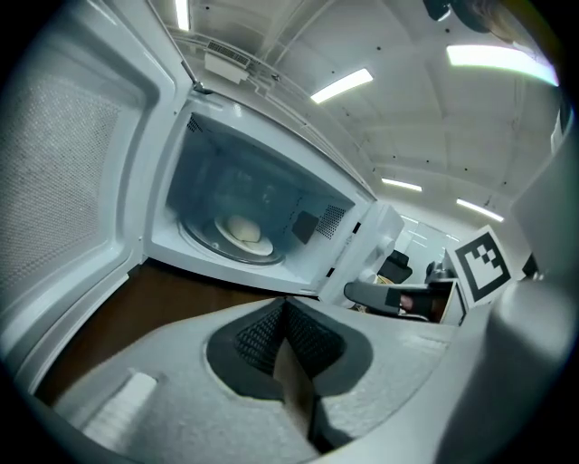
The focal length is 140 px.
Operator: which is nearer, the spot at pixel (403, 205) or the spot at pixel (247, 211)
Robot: the spot at pixel (247, 211)
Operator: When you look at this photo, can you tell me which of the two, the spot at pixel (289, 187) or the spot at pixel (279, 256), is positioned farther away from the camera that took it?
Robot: the spot at pixel (289, 187)
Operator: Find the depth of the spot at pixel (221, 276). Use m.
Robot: 0.195 m
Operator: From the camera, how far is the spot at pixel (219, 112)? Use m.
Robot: 0.122 m
